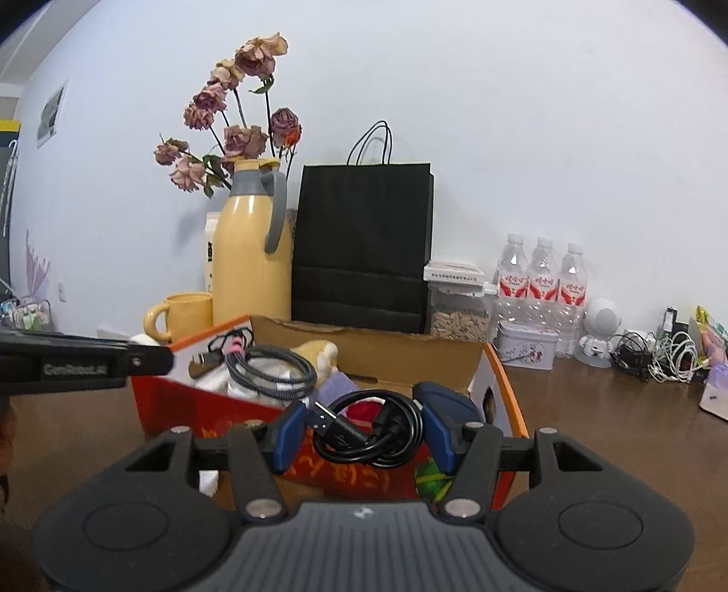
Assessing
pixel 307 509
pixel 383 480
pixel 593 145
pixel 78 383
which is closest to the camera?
pixel 307 509

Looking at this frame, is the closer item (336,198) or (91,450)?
(91,450)

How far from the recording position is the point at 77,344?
4.10 inches

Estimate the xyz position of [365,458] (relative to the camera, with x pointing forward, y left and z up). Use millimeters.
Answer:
(130, 0, -53)

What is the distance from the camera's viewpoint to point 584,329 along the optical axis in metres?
0.577

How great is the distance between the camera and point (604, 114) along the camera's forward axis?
0.479 meters

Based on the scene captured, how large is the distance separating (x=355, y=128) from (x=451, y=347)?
529mm

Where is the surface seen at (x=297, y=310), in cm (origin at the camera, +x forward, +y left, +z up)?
(64.8, 13.1, 3.5)

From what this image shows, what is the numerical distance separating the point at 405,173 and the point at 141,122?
953 mm

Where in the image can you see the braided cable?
(269, 369)

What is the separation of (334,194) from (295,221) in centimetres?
9.4

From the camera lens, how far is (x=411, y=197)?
0.540 m

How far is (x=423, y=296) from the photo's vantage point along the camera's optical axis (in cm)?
57.5

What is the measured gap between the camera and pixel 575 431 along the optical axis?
0.322m

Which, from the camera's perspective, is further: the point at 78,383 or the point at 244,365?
the point at 244,365

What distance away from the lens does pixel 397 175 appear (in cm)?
54.2

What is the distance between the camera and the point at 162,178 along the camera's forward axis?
2.647 feet

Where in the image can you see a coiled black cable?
(369, 433)

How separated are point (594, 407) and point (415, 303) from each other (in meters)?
0.339
